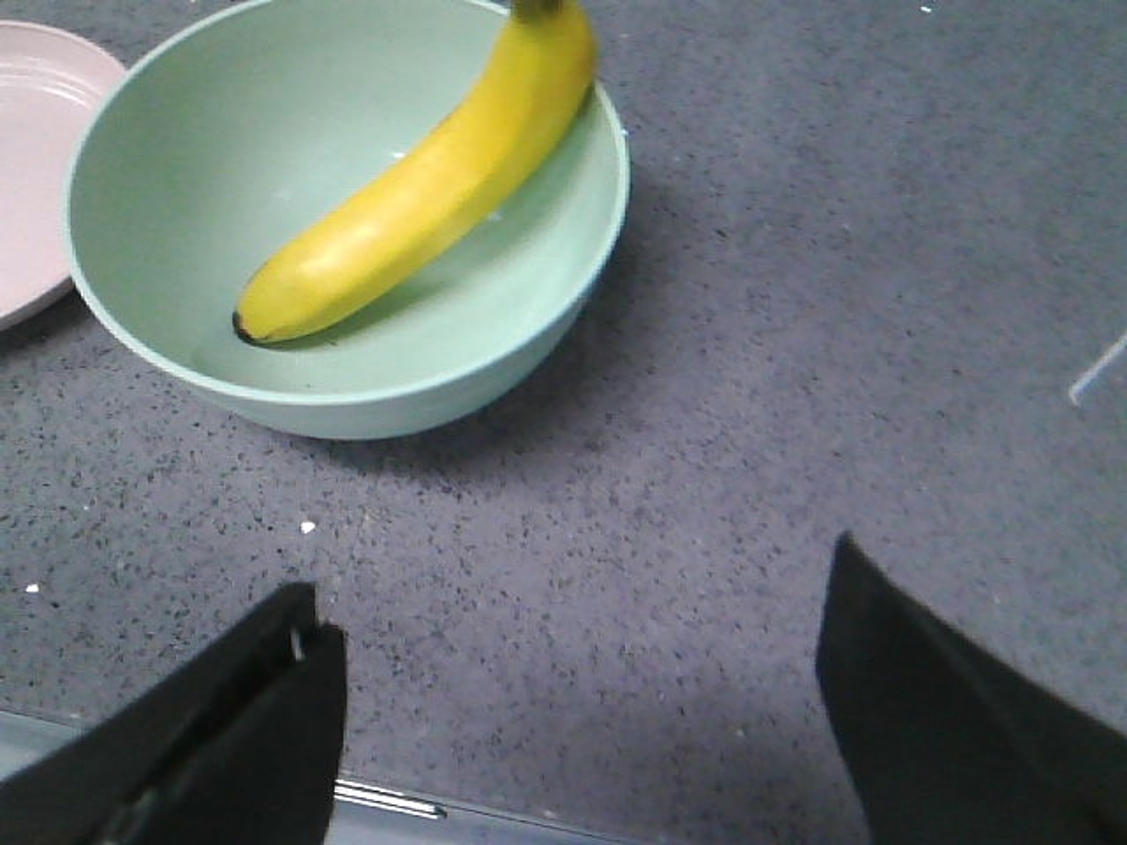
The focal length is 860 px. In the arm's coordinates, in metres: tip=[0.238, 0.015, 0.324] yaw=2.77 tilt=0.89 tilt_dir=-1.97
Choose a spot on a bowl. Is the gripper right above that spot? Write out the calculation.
Bowl: pixel (259, 115)
Going straight down, the gripper lands at: (561, 809)
Error right in the picture ≈ -0.125 m
Error up in the picture ≈ 0.260 m
Picture right, in the arm's axes = (cos(yaw), sin(yaw)) = (cos(2.77), sin(2.77)) = (-0.932, 0.363)
Picture up, in the arm's axes = (-sin(yaw), cos(yaw)) = (-0.363, -0.932)
Move = error right × picture right + error up × picture up = -0.125 × (-0.932, 0.363) + 0.260 × (-0.363, -0.932) = (0.022, -0.288) m
Target = tip + move = (0.238, 0.015) + (0.022, -0.288) = (0.260, -0.273) m
Length of the move = √(0.022² + (-0.288)²) = 0.289 m
Lined up (within 0.02 m)? 0.289 ≥ 0.02, so no
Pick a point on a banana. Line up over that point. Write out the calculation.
Banana: pixel (416, 210)
Going straight down, the gripper lands at: (561, 809)
Error right in the picture ≈ -0.056 m
Error up in the picture ≈ 0.206 m
Picture right, in the arm's axes = (cos(yaw), sin(yaw)) = (cos(2.77), sin(2.77)) = (-0.932, 0.363)
Picture up, in the arm's axes = (-sin(yaw), cos(yaw)) = (-0.363, -0.932)
Move = error right × picture right + error up × picture up = -0.056 × (-0.932, 0.363) + 0.206 × (-0.363, -0.932) = (-0.023, -0.212) m
Target = tip + move = (0.238, 0.015) + (-0.023, -0.212) = (0.215, -0.197) m
Length of the move = √((-0.023)² + (-0.212)²) = 0.213 m
Lined up to begin with (within 0.02 m)? 0.213 ≥ 0.02, so no
